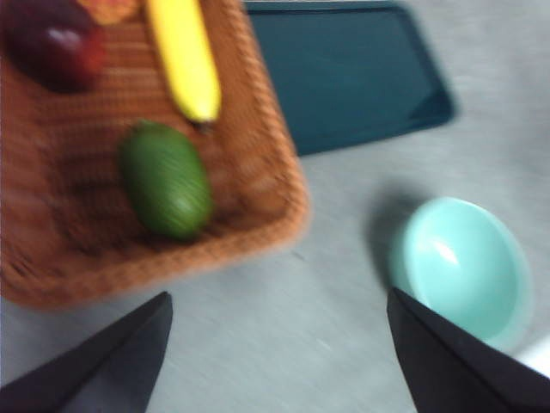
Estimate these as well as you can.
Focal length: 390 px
Moving sideways, through which edge could the banana leave the frame after the shorter trip: left or right? Left.
Treating the image as a 2D array with row 0 at the bottom, is the avocado in a lower-numbered row than the banana? Yes.
